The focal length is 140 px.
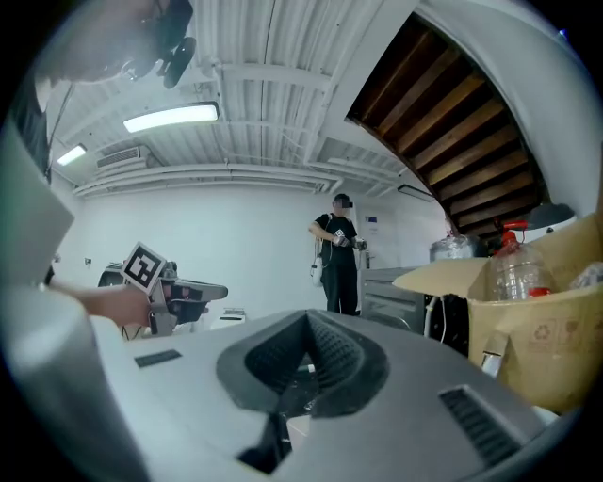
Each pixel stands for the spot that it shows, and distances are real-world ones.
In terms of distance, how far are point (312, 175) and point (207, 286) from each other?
211.7cm

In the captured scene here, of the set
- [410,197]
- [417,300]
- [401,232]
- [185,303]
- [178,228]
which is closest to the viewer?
[185,303]

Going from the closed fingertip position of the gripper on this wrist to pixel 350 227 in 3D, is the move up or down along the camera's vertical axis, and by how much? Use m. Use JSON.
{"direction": "up", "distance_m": 0.199}

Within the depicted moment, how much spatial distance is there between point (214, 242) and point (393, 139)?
2.768m

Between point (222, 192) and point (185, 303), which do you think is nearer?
point (185, 303)

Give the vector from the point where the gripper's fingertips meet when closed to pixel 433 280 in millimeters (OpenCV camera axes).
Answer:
(424, 82, 253)

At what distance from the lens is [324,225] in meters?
1.692

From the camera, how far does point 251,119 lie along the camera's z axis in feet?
4.533

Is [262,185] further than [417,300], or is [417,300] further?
[262,185]

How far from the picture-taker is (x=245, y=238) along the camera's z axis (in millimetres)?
2070

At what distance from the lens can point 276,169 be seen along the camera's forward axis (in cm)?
188.1

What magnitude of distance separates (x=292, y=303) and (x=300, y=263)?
63.5 centimetres

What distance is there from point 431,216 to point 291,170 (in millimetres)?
4111

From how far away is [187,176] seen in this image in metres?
1.701

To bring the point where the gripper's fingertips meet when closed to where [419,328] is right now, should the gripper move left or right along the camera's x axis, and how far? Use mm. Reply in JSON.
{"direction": "right", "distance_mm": 535}

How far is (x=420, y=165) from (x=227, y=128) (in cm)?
243.3

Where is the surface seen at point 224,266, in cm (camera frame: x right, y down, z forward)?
(-118.9, 41.6, 191.2)

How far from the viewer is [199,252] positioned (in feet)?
6.079

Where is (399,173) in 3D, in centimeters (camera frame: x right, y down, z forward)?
(160.9, -112.1, 206.2)

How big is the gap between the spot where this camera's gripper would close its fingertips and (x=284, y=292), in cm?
210.9

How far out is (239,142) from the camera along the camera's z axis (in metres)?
1.724

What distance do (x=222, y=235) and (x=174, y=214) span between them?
0.980 meters

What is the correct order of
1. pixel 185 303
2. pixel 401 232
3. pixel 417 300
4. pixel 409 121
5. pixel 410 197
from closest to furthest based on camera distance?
pixel 185 303 < pixel 417 300 < pixel 409 121 < pixel 401 232 < pixel 410 197

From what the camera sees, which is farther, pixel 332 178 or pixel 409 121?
pixel 332 178

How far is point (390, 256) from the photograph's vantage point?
2.674m

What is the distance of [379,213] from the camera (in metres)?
2.836

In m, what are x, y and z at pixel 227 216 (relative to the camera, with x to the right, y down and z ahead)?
(-1.227, -0.344, 2.064)
